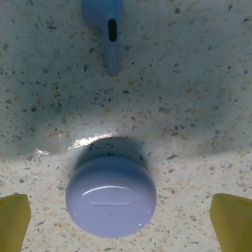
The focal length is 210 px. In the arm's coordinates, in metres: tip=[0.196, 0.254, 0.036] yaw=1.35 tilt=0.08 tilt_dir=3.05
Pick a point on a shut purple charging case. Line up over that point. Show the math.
Shut purple charging case: at (111, 195)
Going straight down, the gripper lands at: (119, 192)
Offset right in the image ≈ -0.005 m
Offset up in the image ≈ -0.002 m
Image right, in the arm's axes = (cos(yaw), sin(yaw)) = (cos(1.35), sin(1.35)) = (0.219, 0.976)
Image up, in the arm's axes = (-sin(yaw), cos(yaw)) = (-0.976, 0.219)
Move = offset right × image right + offset up × image up = -0.005 × (0.219, 0.976) + (-0.002) × (-0.976, 0.219) = (0.001, -0.005) m
New position = tip + move = (0.196, 0.254) + (0.001, -0.005) = (0.197, 0.249) m
Length of the move = √(0.001² + (-0.005)²) = 0.005 m
Already lined up (within 0.02 m)? 0.005 < 0.02, so yes
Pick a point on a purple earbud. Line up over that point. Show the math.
Purple earbud: at (107, 26)
Going straight down, the gripper lands at: (119, 192)
Offset right in the image ≈ -0.004 m
Offset up in the image ≈ 0.073 m
Image right, in the arm's axes = (cos(yaw), sin(yaw)) = (cos(1.35), sin(1.35)) = (0.219, 0.976)
Image up, in the arm's axes = (-sin(yaw), cos(yaw)) = (-0.976, 0.219)
Move = offset right × image right + offset up × image up = -0.004 × (0.219, 0.976) + 0.073 × (-0.976, 0.219) = (-0.072, 0.012) m
New position = tip + move = (0.196, 0.254) + (-0.072, 0.012) = (0.124, 0.266) m
Length of the move = √((-0.072)² + 0.012²) = 0.073 m
Already lined up (within 0.02 m)? 0.073 ≥ 0.02, so no
